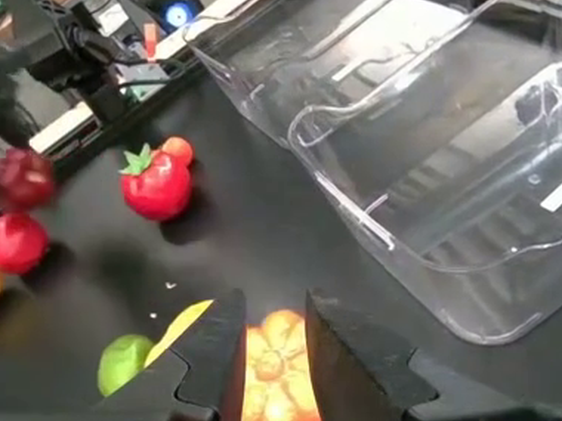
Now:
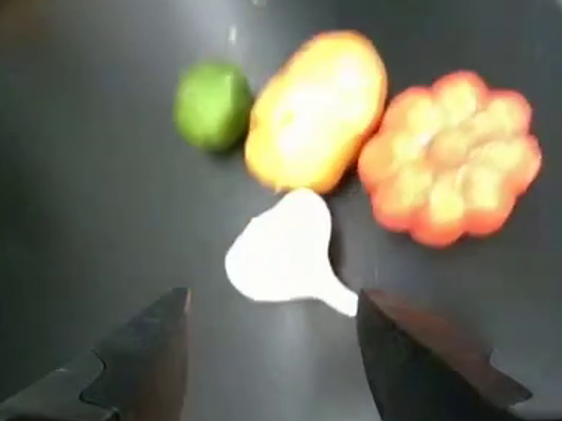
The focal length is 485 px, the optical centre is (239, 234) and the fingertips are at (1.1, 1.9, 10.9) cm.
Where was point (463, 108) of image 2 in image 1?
[279, 332]
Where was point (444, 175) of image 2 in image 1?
[271, 384]
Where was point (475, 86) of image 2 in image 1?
[287, 316]
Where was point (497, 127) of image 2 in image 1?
[301, 342]
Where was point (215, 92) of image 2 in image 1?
[123, 356]
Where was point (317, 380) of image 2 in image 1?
out of view
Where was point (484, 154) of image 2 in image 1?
[297, 363]
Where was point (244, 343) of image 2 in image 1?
out of view
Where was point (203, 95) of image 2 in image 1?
[114, 359]
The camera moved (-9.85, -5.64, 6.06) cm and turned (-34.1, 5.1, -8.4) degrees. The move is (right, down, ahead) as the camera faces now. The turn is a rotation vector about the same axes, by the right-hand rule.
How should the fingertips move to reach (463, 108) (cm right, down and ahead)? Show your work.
In image 1: (279, 332)
Lens distortion: small
Corrected for the turn = (279, 332) rotated by (34.1, -5.1, 8.4) degrees = (243, 34)
Disparity in x = 243 - 463 = -220 px
Pixels from centre = 243 - 239 = 4 px
Depth = (focal length * move right - pixels from centre * move ahead) / disparity = (485 * (-9.85) - 4 * 6.06) / (-220) = (-4777.25 - 24.24) / (-220) = -4801.49 / (-220) = 21.8 cm
Right of the camera = (x - centre x) * depth / focal length = (463 - 239) * 21.8 / 485 = 10.1 cm
Down from the camera = (y - centre y) * depth / focal length = (108 - 234) * 21.8 / 485 = -5.7 cm
From the fingertips = (right, down, depth) - fingertips = (10.1, -5.7, 21.8) - (1.1, 1.9, 10.9) = (9.0, -7.6, 10.9) cm
Between the fingers? no
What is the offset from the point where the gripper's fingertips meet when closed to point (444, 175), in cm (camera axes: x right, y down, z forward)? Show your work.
In image 1: (271, 384)
Lens distortion: small
Corrected for the turn = (271, 384) rotated by (34.1, -5.1, 8.4) degrees = (226, 87)
Disparity in x = 226 - 444 = -218 px
Pixels from centre = 226 - 239 = -13 px
Depth = (focal length * move right - pixels from centre * move ahead) / disparity = (485 * (-9.85) - (-13) * 6.06) / (-218) = (-4777.25 - (-78.78)) / (-218) = -4698.47 / (-218) = 21.6 cm
Right of the camera = (x - centre x) * depth / focal length = (444 - 239) * 21.6 / 485 = 9.1 cm
Down from the camera = (y - centre y) * depth / focal length = (175 - 234) * 21.6 / 485 = -2.6 cm
From the fingertips = (right, down, depth) - fingertips = (9.1, -2.6, 21.6) - (1.1, 1.9, 10.9) = (8.0, -4.5, 10.7) cm
Between the fingers? no
